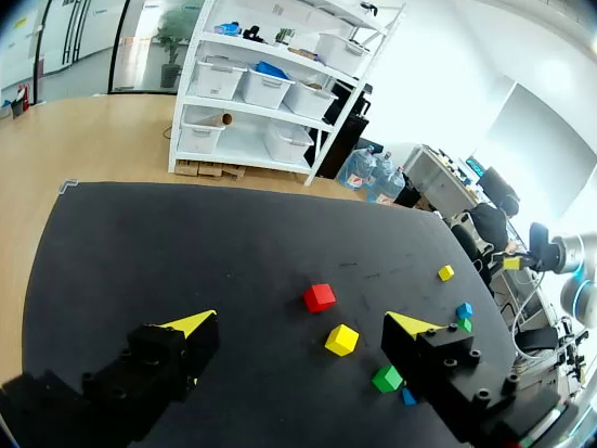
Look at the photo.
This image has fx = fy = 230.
<question>what's the real distance the spot at pixel 328,87 to the spot at pixel 439,267
In m, please. Use a full sentence.</question>
<answer>Measured point to point, the spot at pixel 328,87 and the spot at pixel 439,267 are 1.70 metres apart.</answer>
<question>What's the distance from my viewpoint to the spot at pixel 244,111, in m? Use a full sentence.</question>
<answer>The z-distance from the camera to the spot at pixel 244,111 is 1.22 metres.</answer>
<question>how much further is the spot at pixel 165,157 than the spot at pixel 365,245 from the cam
In m, please. Use a full sentence.</question>
<answer>In this image, the spot at pixel 165,157 is behind the spot at pixel 365,245 by roughly 0.92 metres.</answer>
<question>Any idea how far the spot at pixel 335,331 is from the spot at pixel 314,165, in m? Use a full sentence.</question>
<answer>Measured in 3D, the distance from the spot at pixel 335,331 to the spot at pixel 314,165 is 1.57 metres.</answer>
<question>Estimate how far from the lens the spot at pixel 335,331 is. In m, please. Use a full sentence.</question>
<answer>From where the picture was taken, the spot at pixel 335,331 is about 0.28 metres away.</answer>
<question>What's the camera depth reading for the spot at pixel 439,267, in m? Use a full sentence.</question>
<answer>Seen from the camera, the spot at pixel 439,267 lies at a depth of 0.55 metres.</answer>
<question>Find the depth of the spot at pixel 328,87. In m, please. Use a full sentence.</question>
<answer>From where the picture was taken, the spot at pixel 328,87 is about 1.67 metres away.</answer>
